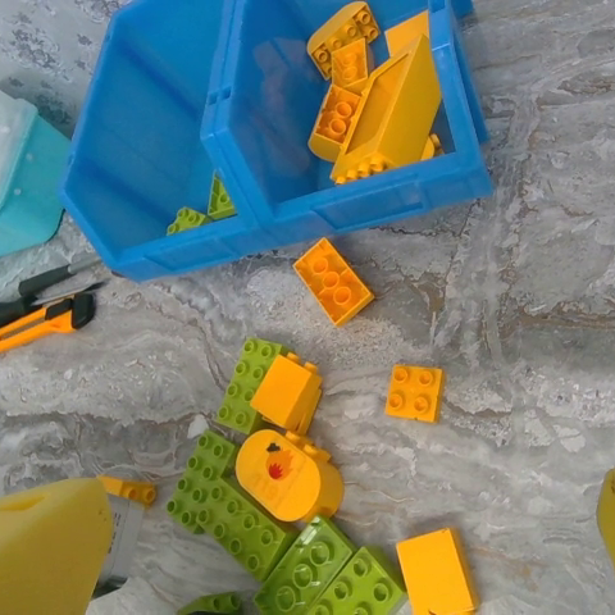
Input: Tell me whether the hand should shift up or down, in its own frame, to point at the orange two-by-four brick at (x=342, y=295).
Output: down
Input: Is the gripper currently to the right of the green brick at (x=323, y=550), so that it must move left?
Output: yes
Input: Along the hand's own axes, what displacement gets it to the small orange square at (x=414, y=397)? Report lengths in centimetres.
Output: right: 3.9 cm, down: 10.4 cm, forward: 17.7 cm
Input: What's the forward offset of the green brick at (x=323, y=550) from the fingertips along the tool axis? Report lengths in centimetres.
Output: approx. 12.9 cm
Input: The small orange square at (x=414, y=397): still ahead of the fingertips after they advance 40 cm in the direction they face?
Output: no
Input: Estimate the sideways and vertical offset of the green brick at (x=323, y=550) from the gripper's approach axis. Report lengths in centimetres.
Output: left: 1.5 cm, down: 17.5 cm
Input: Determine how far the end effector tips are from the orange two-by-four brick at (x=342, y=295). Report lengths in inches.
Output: approx. 9.8 in
